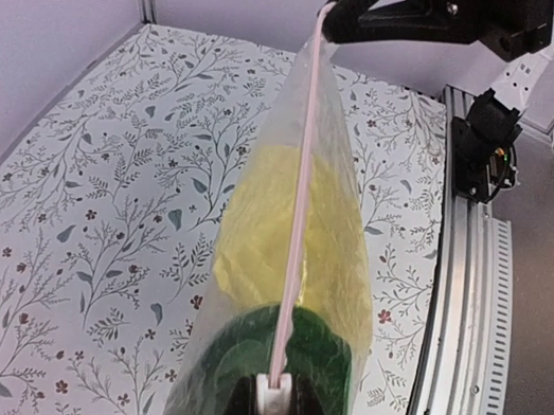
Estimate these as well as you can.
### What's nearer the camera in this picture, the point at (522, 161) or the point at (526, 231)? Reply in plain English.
Of the point at (522, 161) and the point at (526, 231), the camera is closer to the point at (526, 231).

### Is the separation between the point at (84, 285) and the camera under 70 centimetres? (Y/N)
Y

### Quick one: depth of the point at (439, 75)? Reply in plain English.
The point at (439, 75) has a depth from the camera of 69.8 centimetres.

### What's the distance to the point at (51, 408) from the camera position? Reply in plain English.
From the lens, the point at (51, 408) is about 31.5 centimetres away.

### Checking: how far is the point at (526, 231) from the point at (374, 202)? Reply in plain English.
The straight-line distance between the point at (526, 231) and the point at (374, 202) is 28.4 centimetres.

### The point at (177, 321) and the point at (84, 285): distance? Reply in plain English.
As the crow flies, the point at (177, 321) to the point at (84, 285) is 13.2 centimetres.

